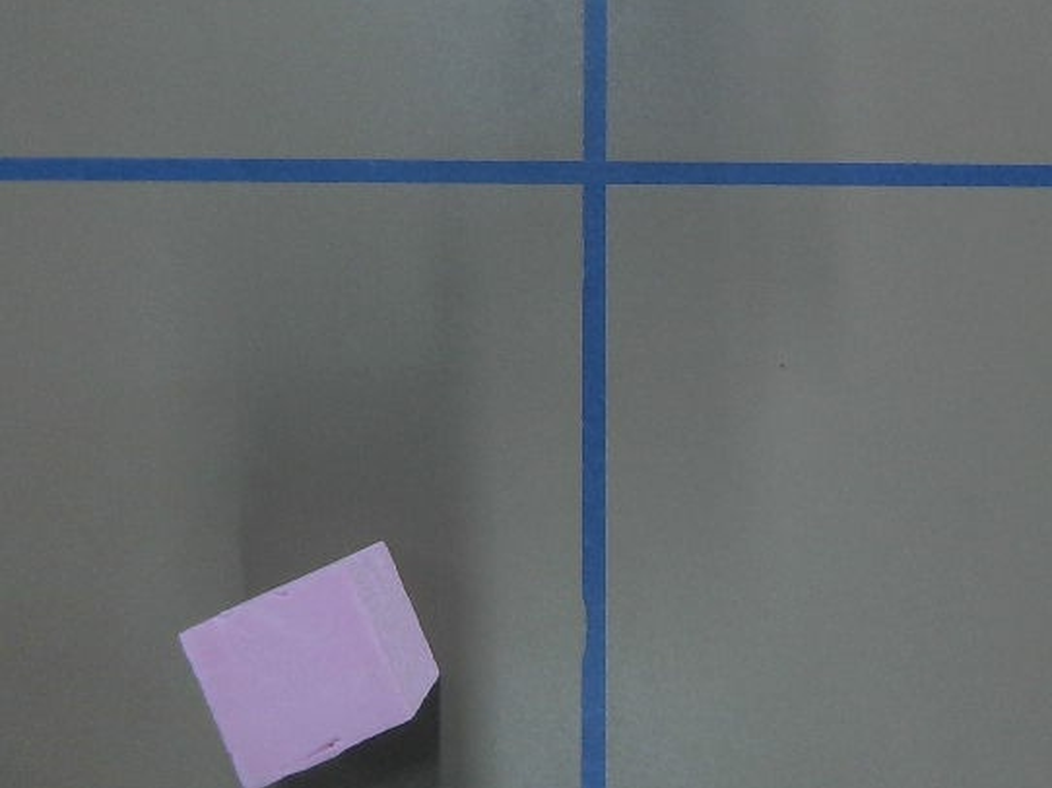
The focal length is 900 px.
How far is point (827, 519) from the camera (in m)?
0.38
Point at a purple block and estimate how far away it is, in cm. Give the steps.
Pixel: (321, 662)
Edge pixels: (212, 713), (418, 622)
Apparent size = √((418 − 212)² + (713 − 622)²) = 225 px
Real size ≈ 8.0 cm
Depth = focal length × real size / apparent size = 900 × 8.0 / 225 = 32.0 cm
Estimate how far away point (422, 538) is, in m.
0.38
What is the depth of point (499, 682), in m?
0.37
